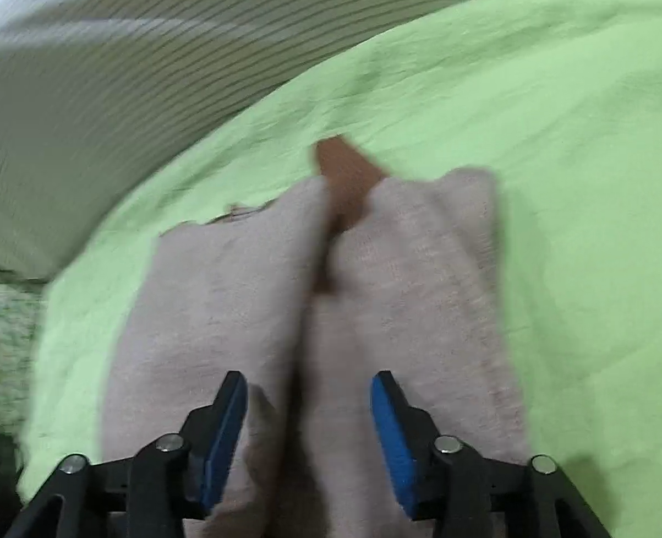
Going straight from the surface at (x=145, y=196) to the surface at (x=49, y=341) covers 35.5 cm.
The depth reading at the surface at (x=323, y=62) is 23.5 cm.
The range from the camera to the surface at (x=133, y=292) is 31.2 cm.
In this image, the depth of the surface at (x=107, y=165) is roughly 29.7 cm.
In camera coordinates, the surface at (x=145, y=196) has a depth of 32.1 cm.
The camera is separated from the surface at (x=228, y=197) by 26.9 cm.
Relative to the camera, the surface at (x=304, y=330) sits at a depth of 14.4 cm.
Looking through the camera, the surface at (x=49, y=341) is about 41.9 cm away.
